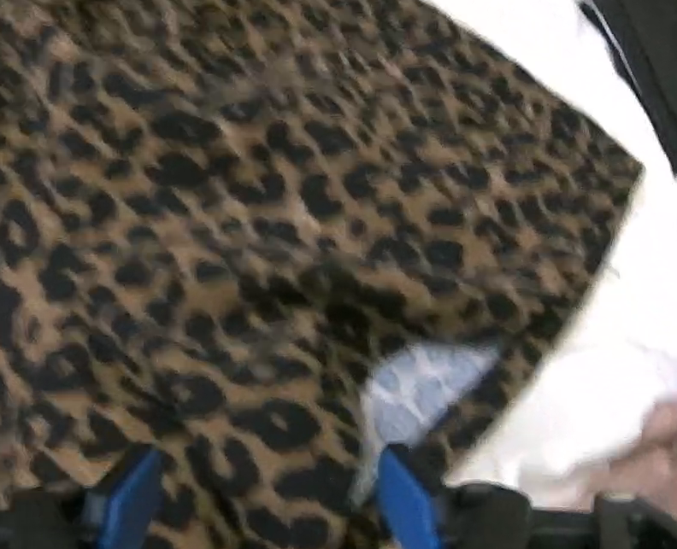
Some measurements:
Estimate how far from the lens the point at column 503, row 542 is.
8.1 cm.

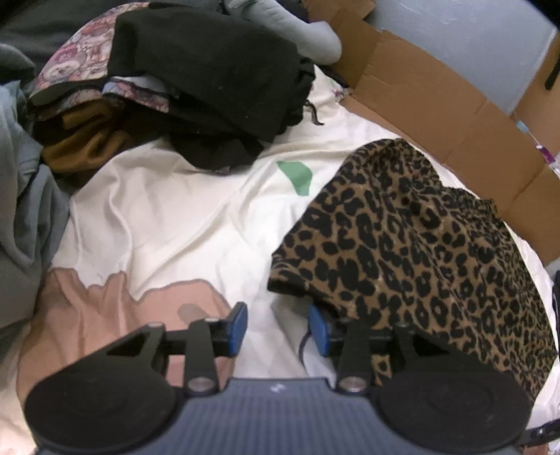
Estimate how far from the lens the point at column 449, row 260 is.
27.5 cm.

